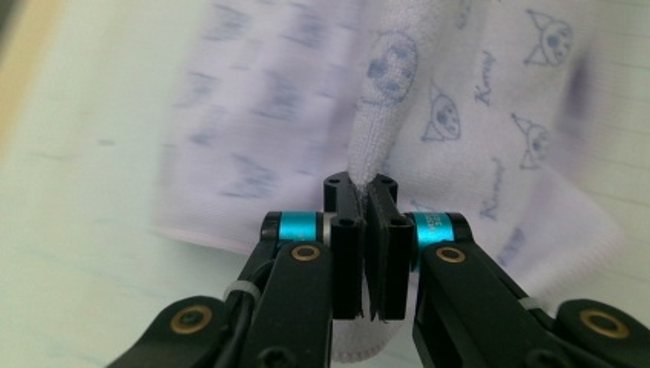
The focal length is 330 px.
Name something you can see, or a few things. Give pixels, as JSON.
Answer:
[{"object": "towel", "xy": [489, 114]}]

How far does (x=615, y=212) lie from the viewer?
0.591 feet

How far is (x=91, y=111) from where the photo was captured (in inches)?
10.17

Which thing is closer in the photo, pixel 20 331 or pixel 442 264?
pixel 442 264

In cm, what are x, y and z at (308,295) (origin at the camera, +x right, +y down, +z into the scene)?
(-0.3, 2.0, 6.0)

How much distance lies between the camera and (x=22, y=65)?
28.2 centimetres

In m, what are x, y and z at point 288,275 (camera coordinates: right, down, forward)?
(-0.007, 0.018, 0.066)

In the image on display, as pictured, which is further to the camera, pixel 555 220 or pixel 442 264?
pixel 555 220

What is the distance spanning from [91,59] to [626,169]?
0.378m

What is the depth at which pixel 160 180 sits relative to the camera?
236 millimetres

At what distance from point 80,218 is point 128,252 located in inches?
1.95

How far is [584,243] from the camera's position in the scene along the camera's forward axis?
17.3 centimetres

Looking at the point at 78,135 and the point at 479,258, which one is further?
the point at 78,135

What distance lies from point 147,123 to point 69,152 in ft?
0.229

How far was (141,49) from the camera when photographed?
25.9 centimetres

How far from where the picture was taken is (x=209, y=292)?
215mm

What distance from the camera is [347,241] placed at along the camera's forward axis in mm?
81

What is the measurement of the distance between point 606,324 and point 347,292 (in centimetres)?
5.0
